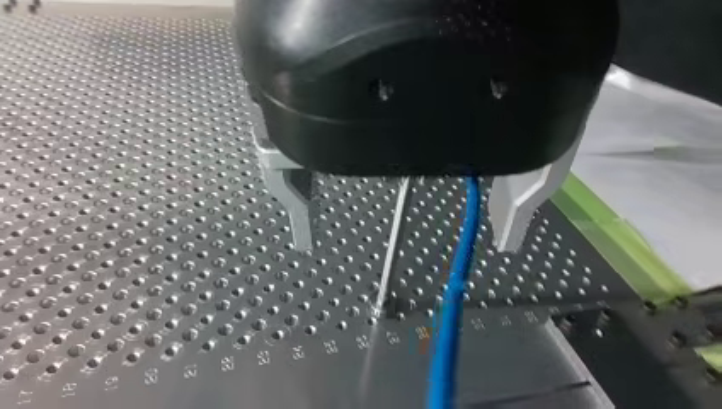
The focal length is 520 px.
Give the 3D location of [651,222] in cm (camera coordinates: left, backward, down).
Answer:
(-25.3, -46.3, 0.1)

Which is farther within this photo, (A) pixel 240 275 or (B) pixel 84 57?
(B) pixel 84 57

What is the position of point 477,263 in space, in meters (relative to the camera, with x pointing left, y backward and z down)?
(-0.083, -0.390, 0.032)

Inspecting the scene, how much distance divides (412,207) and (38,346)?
0.28 meters

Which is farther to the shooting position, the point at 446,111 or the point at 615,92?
the point at 615,92

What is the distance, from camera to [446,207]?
1.455 ft

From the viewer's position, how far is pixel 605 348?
13.04 inches

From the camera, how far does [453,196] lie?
0.46 metres

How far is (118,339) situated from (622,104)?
2.258 feet

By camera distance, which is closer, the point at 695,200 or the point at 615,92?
the point at 695,200

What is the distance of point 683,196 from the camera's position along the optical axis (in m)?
0.51

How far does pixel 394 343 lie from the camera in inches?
12.58

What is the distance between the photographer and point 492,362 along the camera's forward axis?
1.039 ft

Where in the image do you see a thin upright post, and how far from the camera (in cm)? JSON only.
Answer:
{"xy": [390, 247], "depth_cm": 30.6}

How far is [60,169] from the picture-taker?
0.42 meters

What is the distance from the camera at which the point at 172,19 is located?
2.388ft

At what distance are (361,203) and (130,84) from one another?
1.002 ft

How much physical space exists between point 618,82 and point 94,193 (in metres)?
0.77
